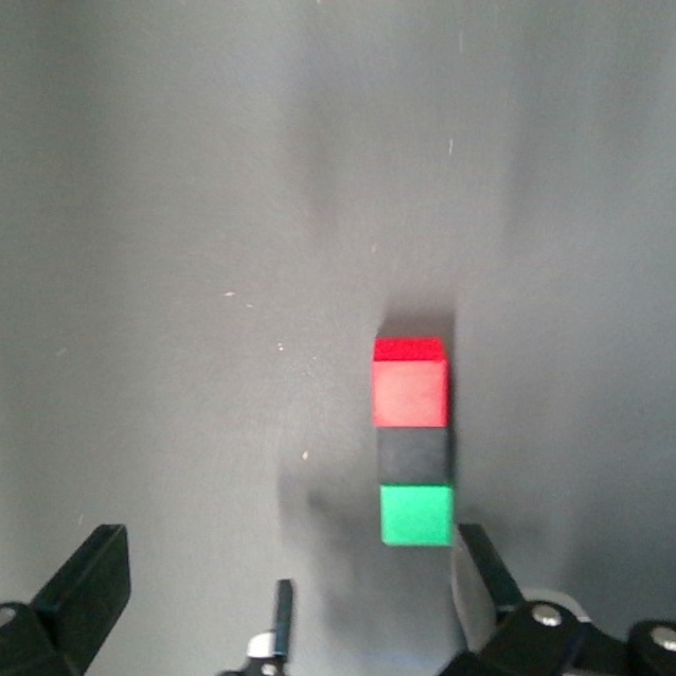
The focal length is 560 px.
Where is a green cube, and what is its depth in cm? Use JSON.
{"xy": [417, 512], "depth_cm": 27.3}
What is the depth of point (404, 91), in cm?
25.7
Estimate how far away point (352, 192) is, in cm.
27.2
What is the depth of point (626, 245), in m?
0.268
